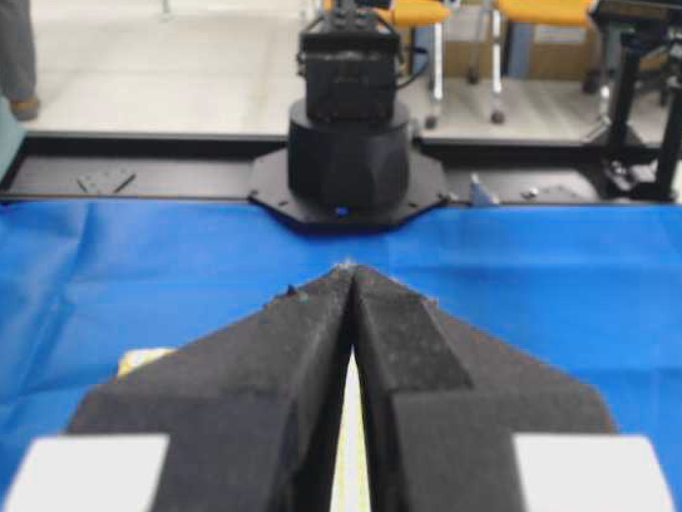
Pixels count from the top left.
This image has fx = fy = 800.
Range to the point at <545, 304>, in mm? Approx. 649 mm.
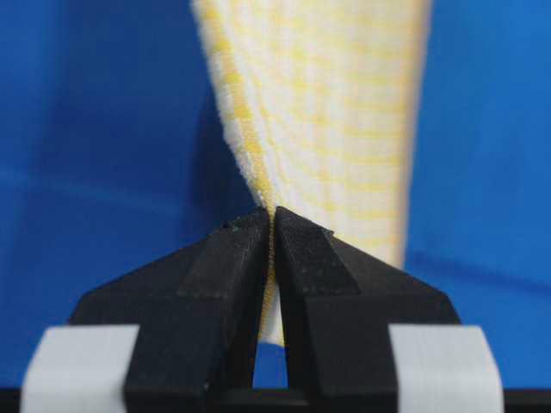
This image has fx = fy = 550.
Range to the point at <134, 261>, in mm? Approx. 252 mm.
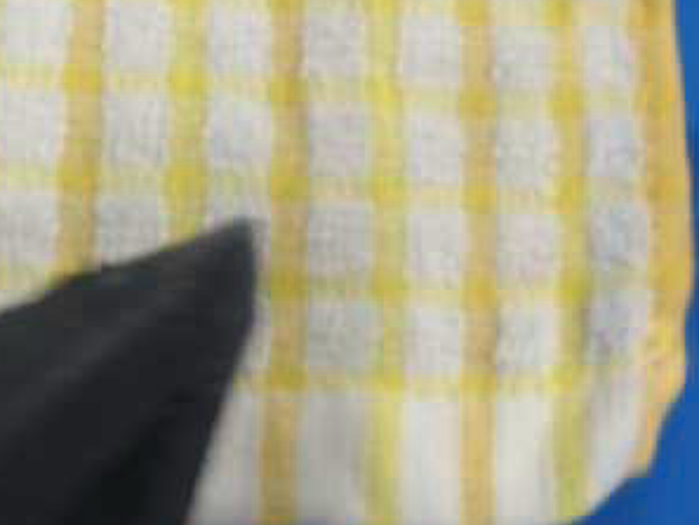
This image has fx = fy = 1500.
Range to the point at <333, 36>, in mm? Approx. 187 mm.
